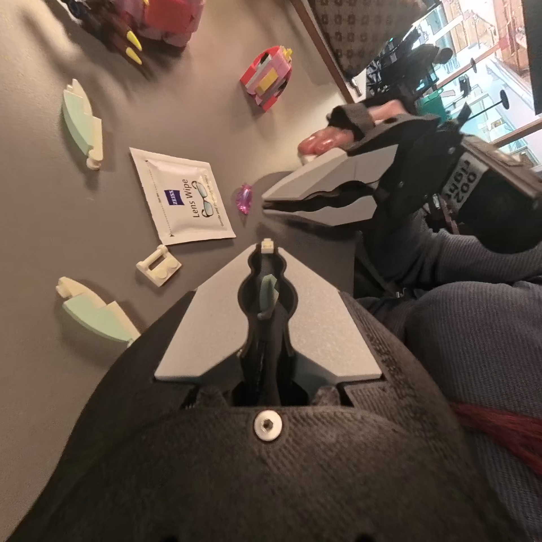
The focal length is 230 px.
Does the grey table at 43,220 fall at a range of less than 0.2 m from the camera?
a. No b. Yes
b
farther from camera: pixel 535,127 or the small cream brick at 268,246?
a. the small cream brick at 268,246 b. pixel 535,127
b
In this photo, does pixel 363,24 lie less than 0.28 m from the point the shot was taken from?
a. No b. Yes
a
